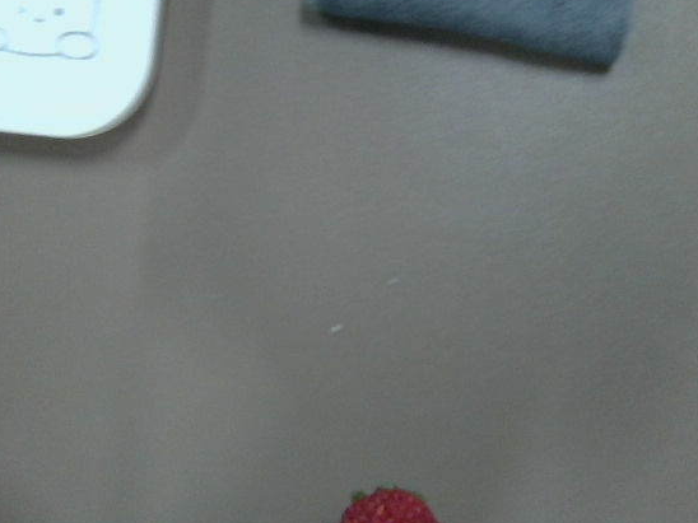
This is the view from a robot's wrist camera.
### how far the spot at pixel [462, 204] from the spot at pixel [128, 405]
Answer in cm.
16.0

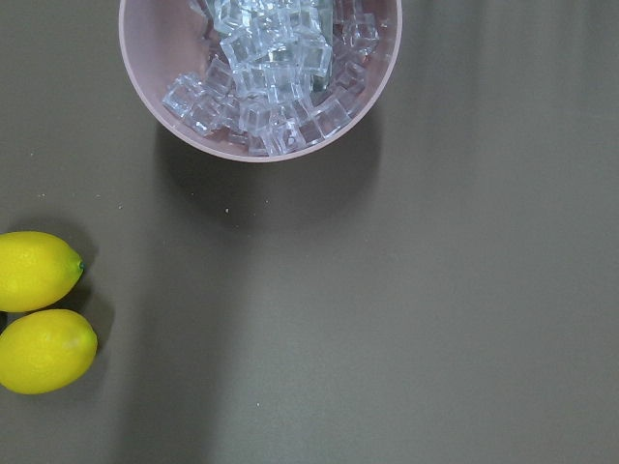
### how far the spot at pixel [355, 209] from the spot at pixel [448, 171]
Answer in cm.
8.8

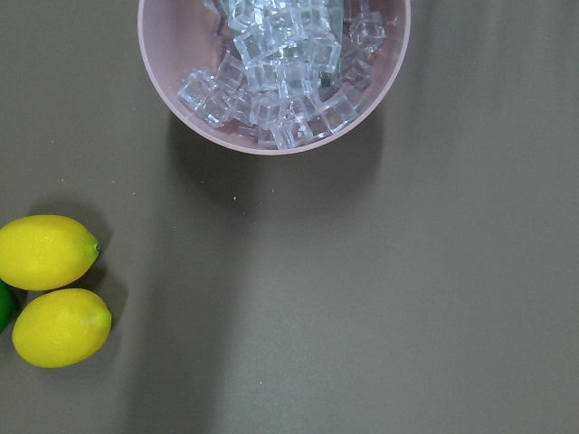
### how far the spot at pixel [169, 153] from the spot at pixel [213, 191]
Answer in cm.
5.6

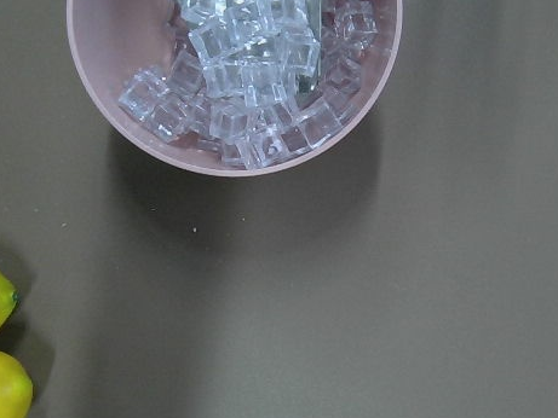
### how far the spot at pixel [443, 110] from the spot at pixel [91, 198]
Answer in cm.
27.1

